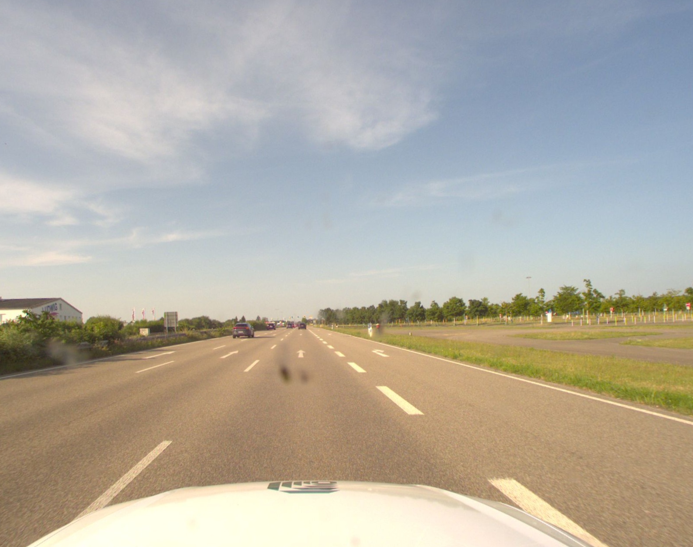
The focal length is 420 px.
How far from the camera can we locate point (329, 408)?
725 centimetres

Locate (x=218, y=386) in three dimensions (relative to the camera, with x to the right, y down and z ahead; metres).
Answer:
(-3.12, 2.68, 9.68)

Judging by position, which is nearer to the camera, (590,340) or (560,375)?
(560,375)

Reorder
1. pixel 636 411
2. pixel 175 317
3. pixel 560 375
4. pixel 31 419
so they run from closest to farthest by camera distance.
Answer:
pixel 31 419
pixel 636 411
pixel 560 375
pixel 175 317

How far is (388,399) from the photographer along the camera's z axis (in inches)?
321

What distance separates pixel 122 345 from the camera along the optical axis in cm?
2162

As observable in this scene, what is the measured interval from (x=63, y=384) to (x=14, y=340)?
6.12m

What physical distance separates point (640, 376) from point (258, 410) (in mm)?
9819

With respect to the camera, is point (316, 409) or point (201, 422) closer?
point (201, 422)

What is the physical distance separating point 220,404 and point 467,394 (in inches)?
196

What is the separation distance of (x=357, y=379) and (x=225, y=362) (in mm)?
6965

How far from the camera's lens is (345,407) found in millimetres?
7281

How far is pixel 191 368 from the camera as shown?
1370cm

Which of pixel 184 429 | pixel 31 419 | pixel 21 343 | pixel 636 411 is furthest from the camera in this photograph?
pixel 21 343

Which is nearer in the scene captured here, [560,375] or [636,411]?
[636,411]

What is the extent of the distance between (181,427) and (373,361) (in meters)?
10.9

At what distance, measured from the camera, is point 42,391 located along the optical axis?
874 cm

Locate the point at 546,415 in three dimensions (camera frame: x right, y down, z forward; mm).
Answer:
(3122, 2245, 6944)

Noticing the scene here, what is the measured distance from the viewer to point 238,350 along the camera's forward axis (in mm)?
22768

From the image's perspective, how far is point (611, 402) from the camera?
8.09 meters

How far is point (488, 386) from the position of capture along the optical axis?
9.83 meters

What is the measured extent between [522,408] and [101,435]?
6.74 m

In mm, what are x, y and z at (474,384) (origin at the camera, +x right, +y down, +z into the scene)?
(2944, 2608, 10138)
